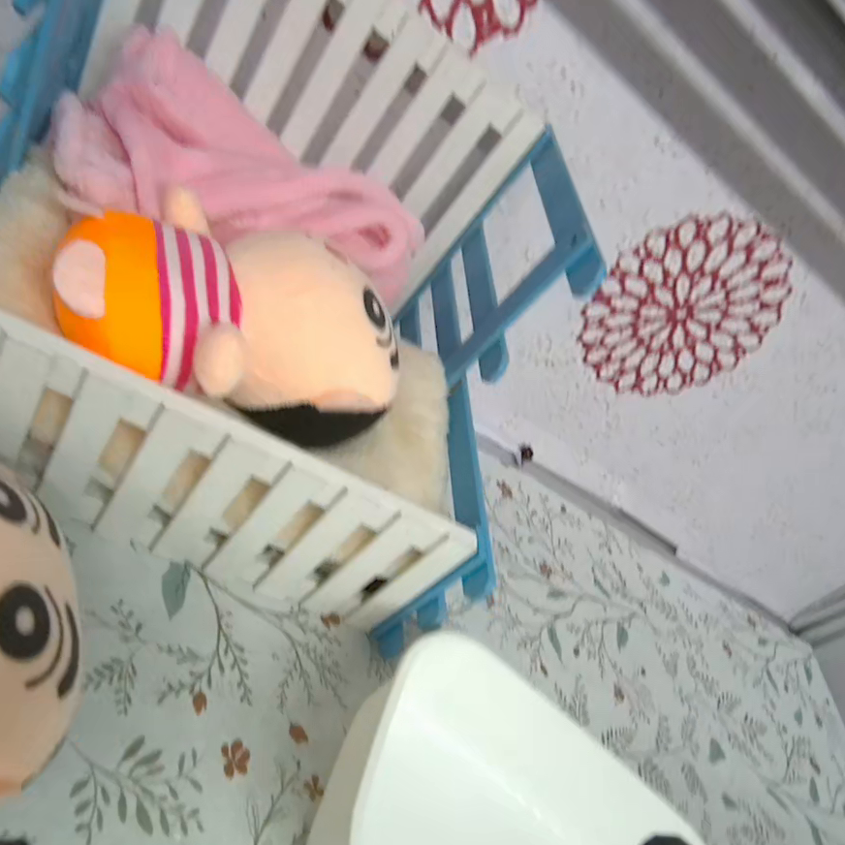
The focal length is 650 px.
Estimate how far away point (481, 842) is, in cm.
35.9
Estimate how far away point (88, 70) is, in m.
0.393
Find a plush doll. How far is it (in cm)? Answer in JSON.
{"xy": [254, 318], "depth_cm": 29.8}
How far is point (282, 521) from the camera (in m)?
0.322
